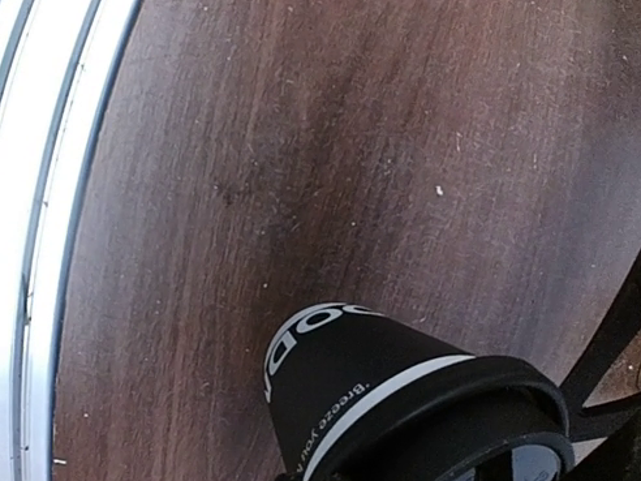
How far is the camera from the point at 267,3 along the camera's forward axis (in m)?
0.165

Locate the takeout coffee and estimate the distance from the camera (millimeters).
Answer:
(365, 368), 110 millimeters

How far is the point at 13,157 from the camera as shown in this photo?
0.468ft

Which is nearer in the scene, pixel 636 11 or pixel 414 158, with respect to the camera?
pixel 414 158

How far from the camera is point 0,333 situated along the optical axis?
151 millimetres

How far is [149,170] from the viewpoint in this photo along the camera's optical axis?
0.535ft

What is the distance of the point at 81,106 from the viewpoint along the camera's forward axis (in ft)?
0.489

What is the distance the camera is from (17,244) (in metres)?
0.149

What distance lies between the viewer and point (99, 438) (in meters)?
0.174

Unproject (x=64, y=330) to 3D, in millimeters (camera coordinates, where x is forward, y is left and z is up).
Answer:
(161, 107, -37)

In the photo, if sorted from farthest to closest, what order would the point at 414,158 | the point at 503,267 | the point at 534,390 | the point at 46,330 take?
1. the point at 503,267
2. the point at 414,158
3. the point at 46,330
4. the point at 534,390

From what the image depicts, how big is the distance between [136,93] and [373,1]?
0.360ft

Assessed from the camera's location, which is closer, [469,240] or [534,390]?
[534,390]

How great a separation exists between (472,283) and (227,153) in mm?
139

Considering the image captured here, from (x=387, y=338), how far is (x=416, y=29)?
0.143 meters

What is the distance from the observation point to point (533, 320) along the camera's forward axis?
24.3 centimetres

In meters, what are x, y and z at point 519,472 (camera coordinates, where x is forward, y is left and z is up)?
(0.086, -0.047, -0.053)

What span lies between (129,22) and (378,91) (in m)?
0.109
